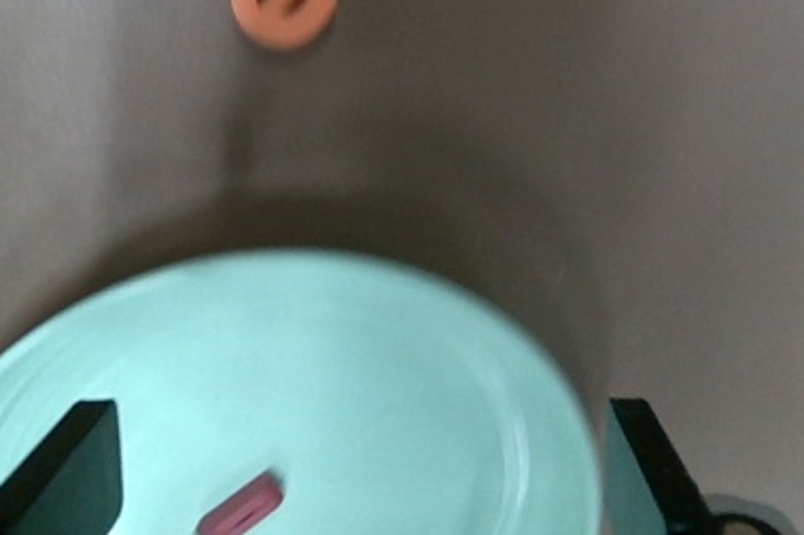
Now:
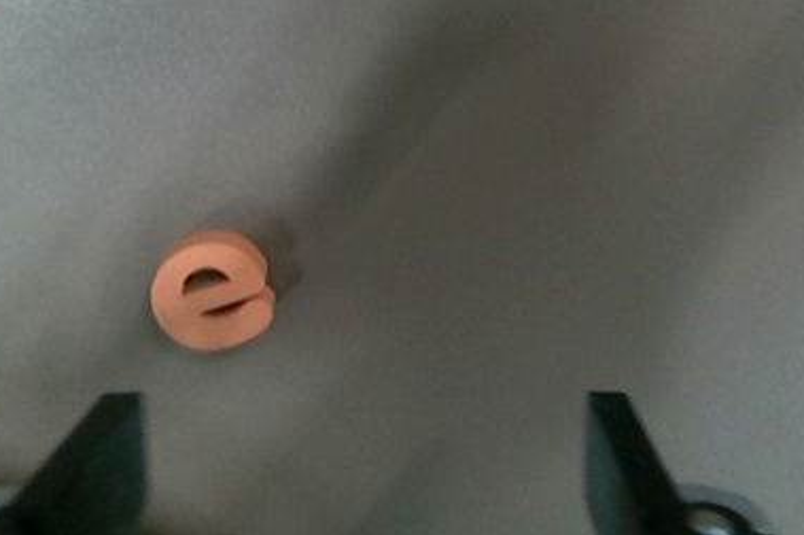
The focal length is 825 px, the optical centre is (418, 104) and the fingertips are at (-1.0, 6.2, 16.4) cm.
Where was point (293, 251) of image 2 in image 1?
out of view
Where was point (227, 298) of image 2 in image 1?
out of view
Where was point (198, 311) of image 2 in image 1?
[278, 11]
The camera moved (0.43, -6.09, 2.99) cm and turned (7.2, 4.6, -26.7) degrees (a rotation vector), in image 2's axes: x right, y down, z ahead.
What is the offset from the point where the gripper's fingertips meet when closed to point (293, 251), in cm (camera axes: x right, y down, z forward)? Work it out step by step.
Same point in image 1: out of view, so can't triangulate
Depth ≈ 18.7 cm
Right of the camera = (x − centre x) × depth / focal length = (293 − 418) × 18.7 / 825 = -2.8 cm
Down from the camera = (y − centre y) × depth / focal length = (251 − 104) × 18.7 / 825 = 3.3 cm
From the fingertips = (right, down, depth) − fingertips = (-2.8, 3.3, 18.7) − (-1.0, 6.2, 16.4) = (-1.8, -2.9, 2.3) cm
Would closing now pinch that exact spot? no
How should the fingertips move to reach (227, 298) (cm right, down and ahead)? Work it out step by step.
Same point in image 1: out of view, so can't triangulate
Depth ≈ 18.1 cm
Right of the camera = (x − centre x) × depth / focal length = (227 − 418) × 18.1 / 825 = -4.2 cm
Down from the camera = (y − centre y) × depth / focal length = (298 − 104) × 18.1 / 825 = 4.3 cm
From the fingertips = (right, down, depth) − fingertips = (-4.2, 4.3, 18.1) − (-1.0, 6.2, 16.4) = (-3.2, -1.9, 1.7) cm
Would closing now pinch that exact spot? no
